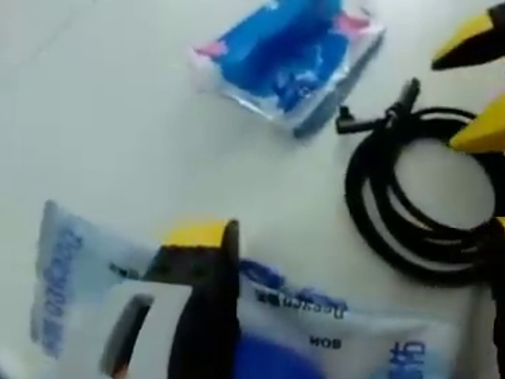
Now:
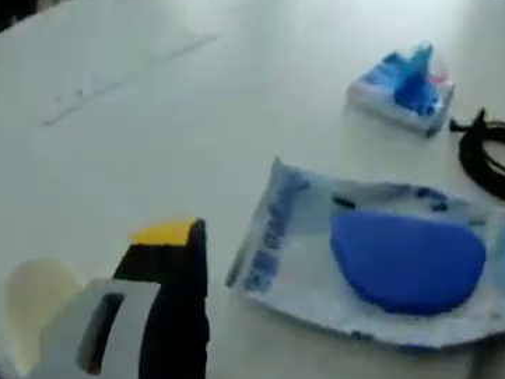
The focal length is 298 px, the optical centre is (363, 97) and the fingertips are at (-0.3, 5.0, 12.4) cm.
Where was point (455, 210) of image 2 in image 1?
[290, 312]
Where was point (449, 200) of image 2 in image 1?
[283, 290]
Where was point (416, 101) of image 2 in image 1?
[286, 72]
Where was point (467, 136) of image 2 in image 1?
[369, 142]
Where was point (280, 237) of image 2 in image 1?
[61, 304]
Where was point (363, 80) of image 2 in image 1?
[221, 40]
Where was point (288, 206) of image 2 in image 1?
[66, 268]
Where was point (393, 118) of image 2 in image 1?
[242, 105]
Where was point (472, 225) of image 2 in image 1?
[316, 346]
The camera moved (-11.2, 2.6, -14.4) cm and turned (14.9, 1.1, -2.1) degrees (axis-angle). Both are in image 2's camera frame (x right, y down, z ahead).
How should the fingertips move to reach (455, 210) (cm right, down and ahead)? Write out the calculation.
Match in image 1: (290, 312)
Lens distortion: too large to triangulate
Estimated depth ≈ 21.8 cm
Right of the camera ≈ 7.4 cm
Down from the camera ≈ 9.0 cm
Offset = (right, down, depth) - fingertips = (7.4, 9.0, 21.8) - (-0.3, 5.0, 12.4) = (7.7, 4.0, 9.4) cm
Between the fingers? no
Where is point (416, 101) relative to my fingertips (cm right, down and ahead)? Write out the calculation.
Match in image 1: (286, 72)
Lens distortion: small
With the camera's turn undone = (286, 72) rotated by (-14.9, -1.1, 2.1) degrees = (278, 147)
Disparity in x = 278 - 416 = -138 px
Pixels from centre = 278 - 363 = -85 px
Depth = (focal length × move right - pixels from centre × move ahead) / disparity = (298 × (-11.2) - (-85) × (-14.4)) / (-138) = (-3337.6 - 1224) / (-138) = -4561.6 / (-138) = 33.1 cm
Right of the camera = (x - centre x) × depth / focal length = (416 - 363) × 33.1 / 298 = 5.9 cm
Down from the camera = (y - centre y) × depth / focal length = (101 - 97) × 33.1 / 298 = 0.4 cm
Offset = (right, down, depth) - fingertips = (5.9, 0.4, 33.1) - (-0.3, 5.0, 12.4) = (6.2, -4.6, 20.7) cm
Between the fingers? no
